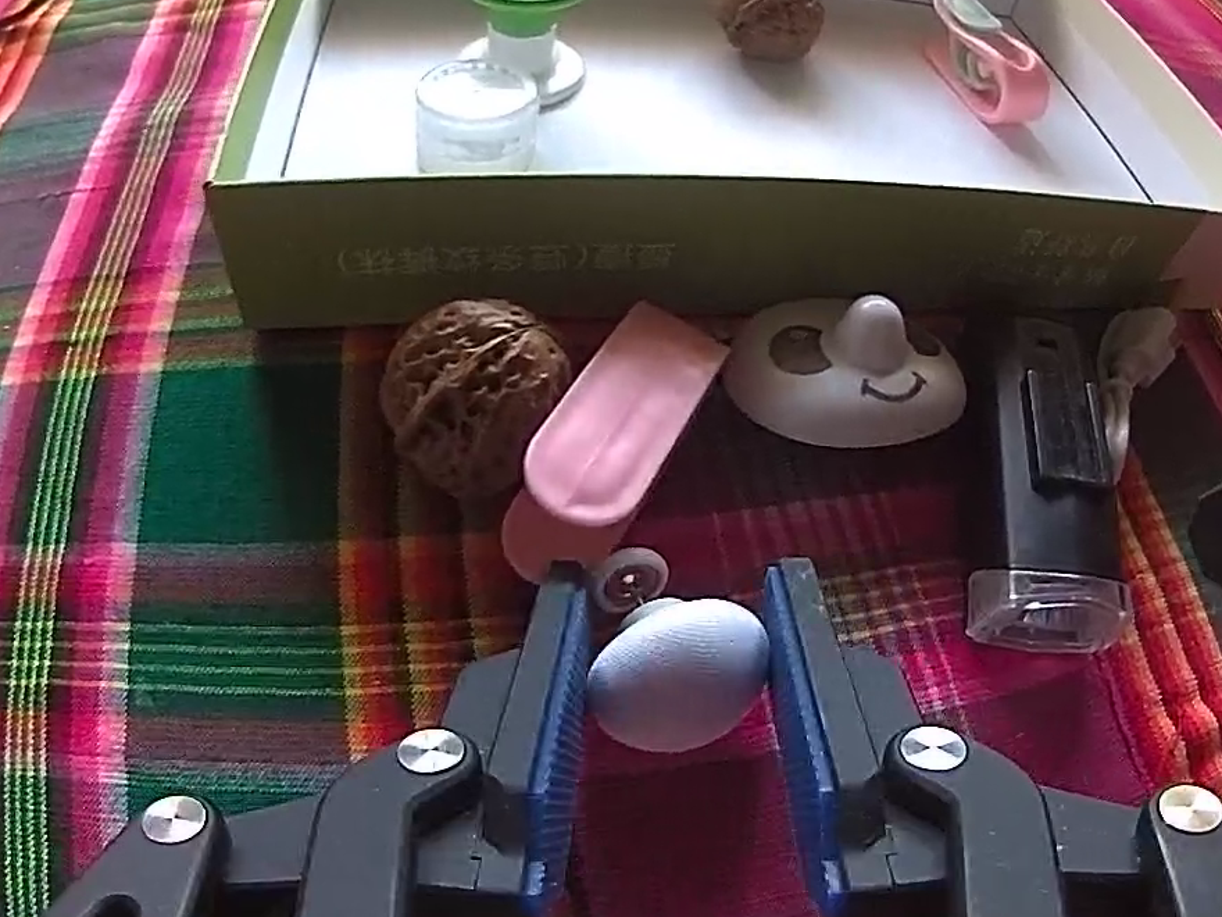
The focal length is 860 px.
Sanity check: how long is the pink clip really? 4.9 centimetres.
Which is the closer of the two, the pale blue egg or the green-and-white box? The pale blue egg.
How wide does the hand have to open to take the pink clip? 1.8 centimetres.
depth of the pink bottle 22.6 centimetres.
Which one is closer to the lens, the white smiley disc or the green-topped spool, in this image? The white smiley disc.
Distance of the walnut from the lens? 12.1 centimetres.
